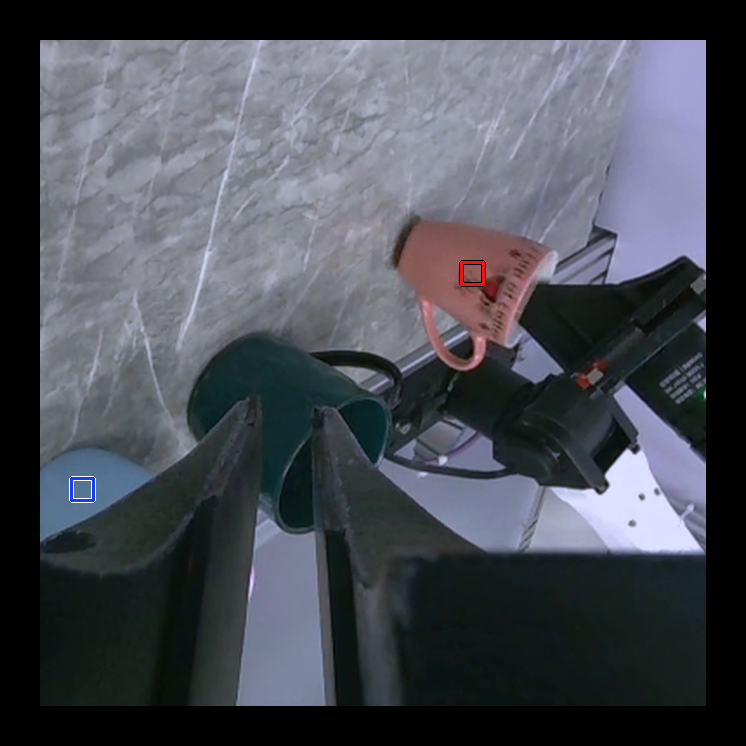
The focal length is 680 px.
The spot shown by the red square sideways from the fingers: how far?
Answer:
10.4 cm right.
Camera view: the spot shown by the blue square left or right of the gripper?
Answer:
Left.
